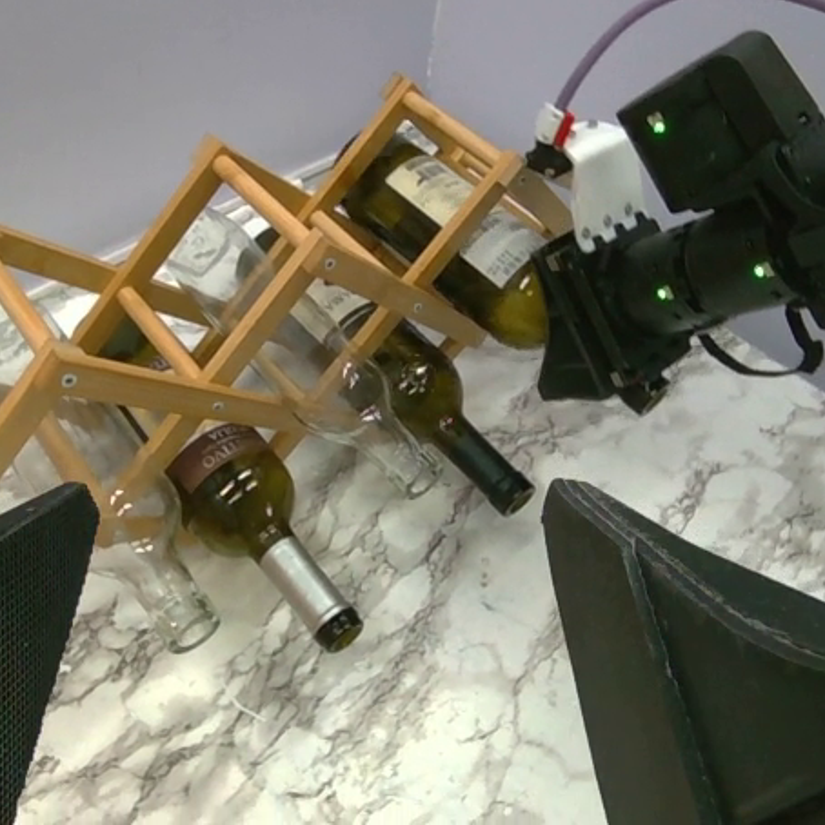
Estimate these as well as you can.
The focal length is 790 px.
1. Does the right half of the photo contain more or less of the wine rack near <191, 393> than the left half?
Less.
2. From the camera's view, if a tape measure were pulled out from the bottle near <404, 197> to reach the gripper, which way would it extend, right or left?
Left.
